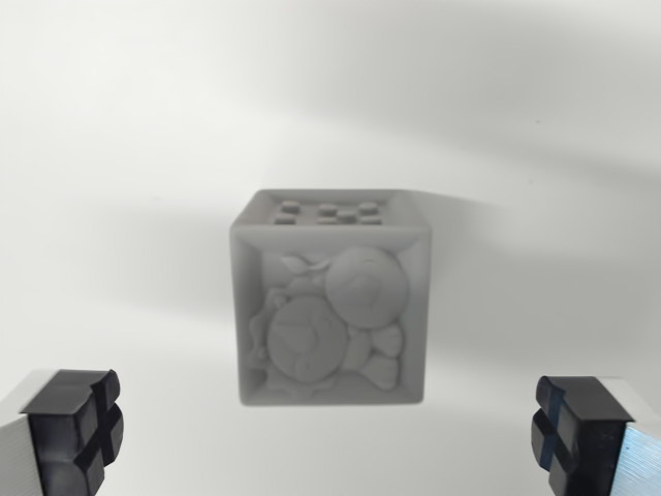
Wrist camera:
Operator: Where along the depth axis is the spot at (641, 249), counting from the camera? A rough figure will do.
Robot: 0.19 m.
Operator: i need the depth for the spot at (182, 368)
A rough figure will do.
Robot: 0.21 m.
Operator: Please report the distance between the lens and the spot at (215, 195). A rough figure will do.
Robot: 0.19 m.
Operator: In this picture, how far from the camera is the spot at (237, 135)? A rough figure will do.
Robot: 0.18 m.
